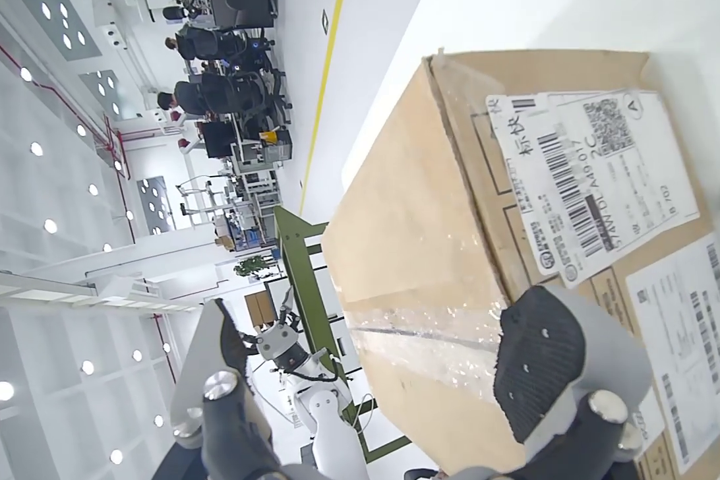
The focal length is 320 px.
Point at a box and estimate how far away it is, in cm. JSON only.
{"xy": [428, 245], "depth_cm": 15.7}
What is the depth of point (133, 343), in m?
5.898
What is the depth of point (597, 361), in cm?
7.5
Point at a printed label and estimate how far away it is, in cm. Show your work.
Position in the image: (596, 171)
Edges: (571, 93), (623, 255)
Size in pixels = √((623 − 571)² + (255 − 93)²) = 170 px
True size ≈ 7.8 cm
Depth = focal length × true size / size in pixels = 320 × 7.8 / 170 = 14.7 cm
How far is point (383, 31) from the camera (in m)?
1.660
